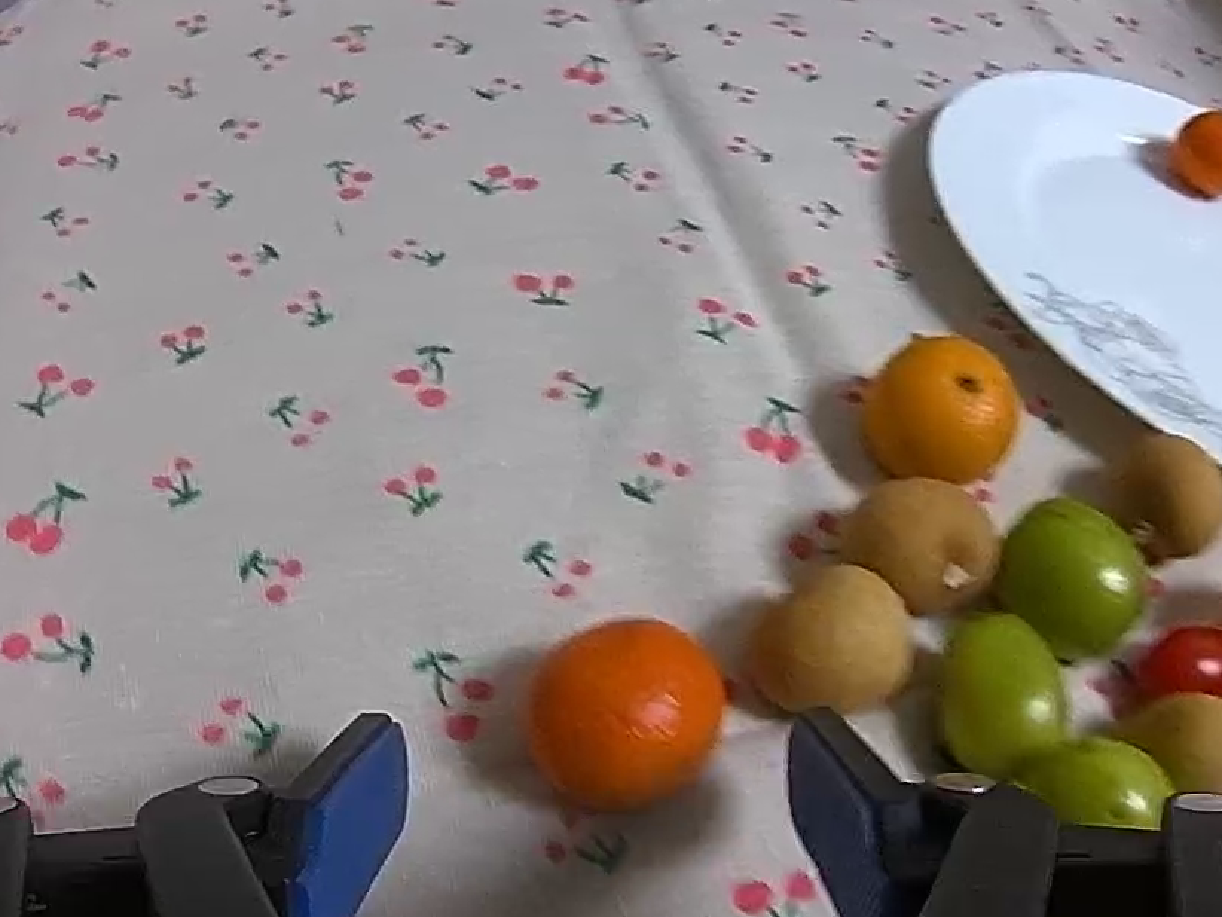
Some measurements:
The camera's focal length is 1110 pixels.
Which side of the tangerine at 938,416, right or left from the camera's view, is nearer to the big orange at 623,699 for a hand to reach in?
left

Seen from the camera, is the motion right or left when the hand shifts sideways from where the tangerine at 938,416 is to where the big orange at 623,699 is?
left

